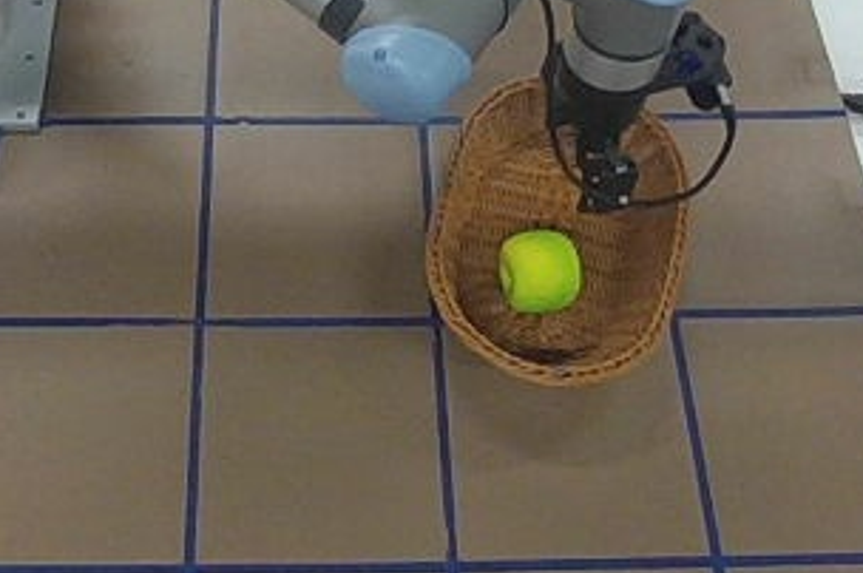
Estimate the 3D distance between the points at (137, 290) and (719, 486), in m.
0.599
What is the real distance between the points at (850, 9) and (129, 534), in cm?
109.7
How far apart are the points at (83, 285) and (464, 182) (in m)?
0.412
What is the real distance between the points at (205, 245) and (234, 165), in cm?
9.9
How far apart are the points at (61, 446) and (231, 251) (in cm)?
26.0
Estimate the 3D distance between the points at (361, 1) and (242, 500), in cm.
52.7
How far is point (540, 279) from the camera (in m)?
0.987
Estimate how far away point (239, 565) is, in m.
0.950
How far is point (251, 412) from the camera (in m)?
1.020
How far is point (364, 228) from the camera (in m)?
1.116
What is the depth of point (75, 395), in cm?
102.8
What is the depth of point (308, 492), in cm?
98.0
